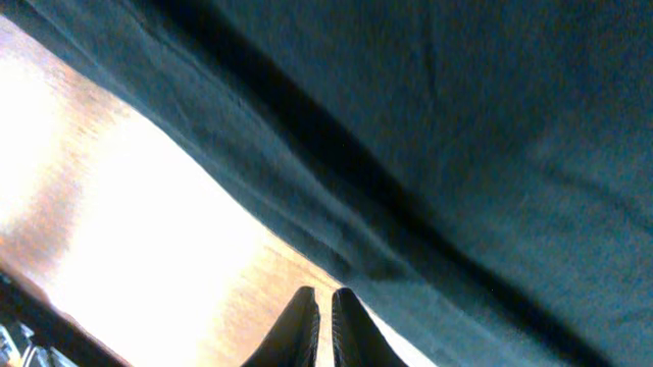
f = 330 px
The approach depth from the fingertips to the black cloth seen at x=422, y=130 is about 0.006 metres.
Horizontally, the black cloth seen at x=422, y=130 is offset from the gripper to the right.
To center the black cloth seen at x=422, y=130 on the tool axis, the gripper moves 0.024 metres right and 0.049 metres up.
